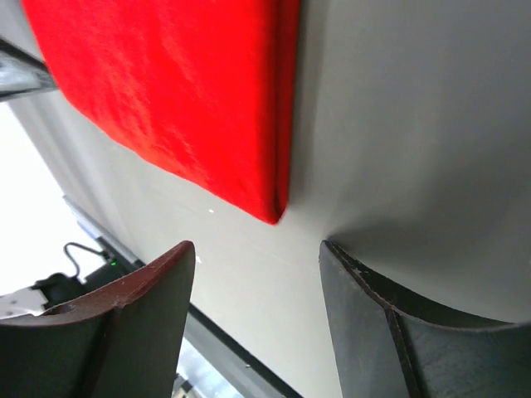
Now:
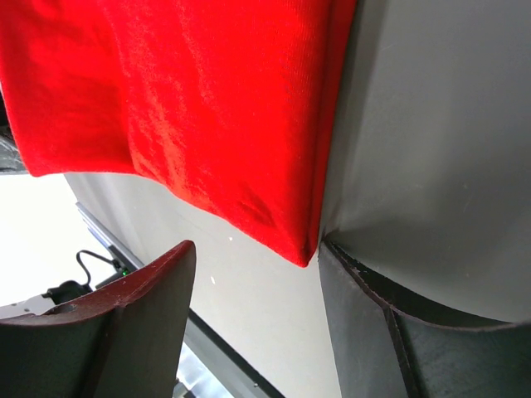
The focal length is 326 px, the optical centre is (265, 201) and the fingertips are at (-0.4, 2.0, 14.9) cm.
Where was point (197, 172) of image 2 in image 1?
[162, 131]
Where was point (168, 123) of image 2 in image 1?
[132, 79]
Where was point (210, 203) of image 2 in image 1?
[177, 164]
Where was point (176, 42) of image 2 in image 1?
out of view
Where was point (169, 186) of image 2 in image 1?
[137, 150]
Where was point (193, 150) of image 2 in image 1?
[159, 108]
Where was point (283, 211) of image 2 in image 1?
[251, 168]
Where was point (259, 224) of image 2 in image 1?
[230, 186]
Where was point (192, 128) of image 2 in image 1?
[155, 82]
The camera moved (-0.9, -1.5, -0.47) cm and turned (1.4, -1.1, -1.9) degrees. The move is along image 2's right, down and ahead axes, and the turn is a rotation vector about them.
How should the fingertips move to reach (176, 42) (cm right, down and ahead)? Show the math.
Same point in image 1: out of view, so can't triangulate
Depth by eye ≈ 13.3 cm
Right of the camera = (x - centre x) · depth / focal length = (176 - 265) · 13.3 / 326 = -3.6 cm
Down from the camera = (y - centre y) · depth / focal length = (42 - 201) · 13.3 / 326 = -6.5 cm
From the fingertips = (right, down, depth) - fingertips = (-3.6, -6.5, 13.3) - (-0.4, 2.0, 14.9) = (-3.2, -8.5, -1.6) cm
Between the fingers? no
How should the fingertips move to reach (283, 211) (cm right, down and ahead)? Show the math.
Same point in image 1: (251, 168)
Lens distortion: small
Corrected for the turn = (251, 168) rotated by (-1.4, 1.1, 1.9) degrees = (258, 176)
Shift in y = 176 - 211 = -35 px
Pixels from centre = 176 - 201 = -25 px
Depth = (focal length · move down - pixels from centre · move ahead) / shift = (326 · (-1.5) - (-25) · (-0.47)) / (-35) = (-489 - 11.75) / (-35) = -500.75 / (-35) = 14.3 cm
Right of the camera = (x - centre x) · depth / focal length = (283 - 265) · 14.3 / 326 = 0.8 cm
Down from the camera = (y - centre y) · depth / focal length = (211 - 201) · 14.3 / 326 = 0.4 cm
From the fingertips = (right, down, depth) - fingertips = (0.8, 0.4, 14.3) - (-0.4, 2.0, 14.9) = (1.2, -1.6, -0.6) cm
Between the fingers? maybe
